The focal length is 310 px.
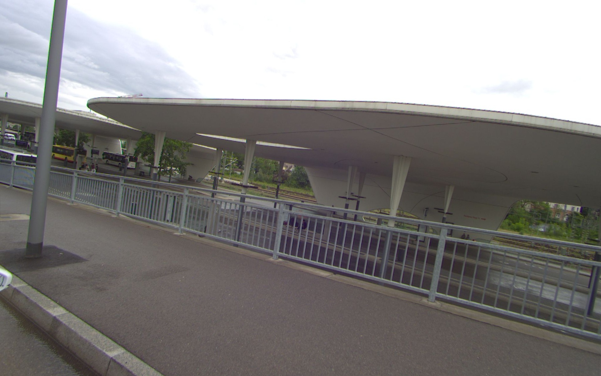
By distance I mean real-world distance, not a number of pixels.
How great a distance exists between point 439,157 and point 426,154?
75cm

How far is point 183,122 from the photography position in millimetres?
17342

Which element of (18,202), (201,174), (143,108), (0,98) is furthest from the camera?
(201,174)

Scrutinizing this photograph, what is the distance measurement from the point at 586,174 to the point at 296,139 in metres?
11.3

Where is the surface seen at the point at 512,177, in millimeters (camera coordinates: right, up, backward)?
(10396, 898, -15273)

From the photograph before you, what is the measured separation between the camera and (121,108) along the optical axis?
18.4 metres

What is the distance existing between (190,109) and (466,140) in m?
11.8

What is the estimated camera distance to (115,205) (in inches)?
311

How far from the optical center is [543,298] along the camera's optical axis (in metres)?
20.4

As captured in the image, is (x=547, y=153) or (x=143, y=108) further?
(x=143, y=108)

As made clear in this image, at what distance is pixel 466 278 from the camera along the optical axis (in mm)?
22428

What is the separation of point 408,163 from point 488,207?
102ft

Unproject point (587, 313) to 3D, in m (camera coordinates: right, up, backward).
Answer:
(16.98, -6.72, -18.39)

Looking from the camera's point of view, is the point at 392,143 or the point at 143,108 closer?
the point at 392,143

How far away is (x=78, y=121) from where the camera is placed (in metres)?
33.4

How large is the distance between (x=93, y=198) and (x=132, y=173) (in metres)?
63.3

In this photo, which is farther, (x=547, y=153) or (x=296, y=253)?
(x=296, y=253)

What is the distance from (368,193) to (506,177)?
103ft

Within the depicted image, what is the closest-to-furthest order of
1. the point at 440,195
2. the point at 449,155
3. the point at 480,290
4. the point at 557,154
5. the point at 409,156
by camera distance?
the point at 557,154 → the point at 449,155 → the point at 409,156 → the point at 480,290 → the point at 440,195

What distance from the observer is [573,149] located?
30.7ft

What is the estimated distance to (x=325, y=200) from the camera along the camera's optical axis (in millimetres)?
50965

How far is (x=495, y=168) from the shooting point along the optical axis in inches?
510

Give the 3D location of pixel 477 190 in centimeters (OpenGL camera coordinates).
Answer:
(1794, 61, -3163)
